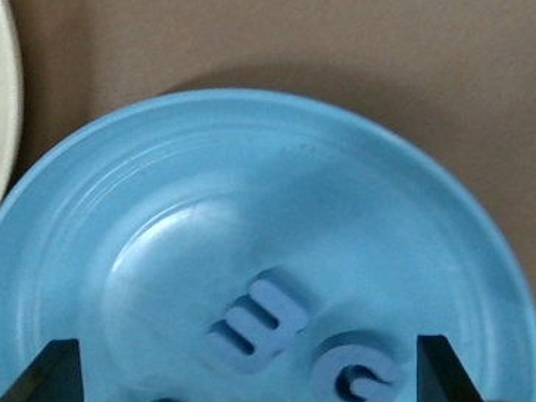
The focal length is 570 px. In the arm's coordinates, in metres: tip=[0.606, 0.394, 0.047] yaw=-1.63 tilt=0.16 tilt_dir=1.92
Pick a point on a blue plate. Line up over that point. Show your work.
Blue plate: pixel (192, 196)
Spot straight below the gripper: (271, 285)
Gap right in the image ≈ -0.029 m
Gap up in the image ≈ 0.031 m
Image right, in the arm's axes = (cos(yaw), sin(yaw)) = (cos(-1.63), sin(-1.63)) = (-0.059, -0.998)
Image up, in the arm's axes = (-sin(yaw), cos(yaw)) = (0.998, -0.059)
Move = gap right · image right + gap up · image up = -0.029 · (-0.059, -0.998) + 0.031 · (0.998, -0.059) = (0.033, 0.027) m
New position = tip + move = (0.606, 0.394) + (0.033, 0.027) = (0.639, 0.421) m
Distance to move = √(0.033² + 0.027²) = 0.043 m
Already lined up (within 0.02 m)? 0.043 ≥ 0.02, so no
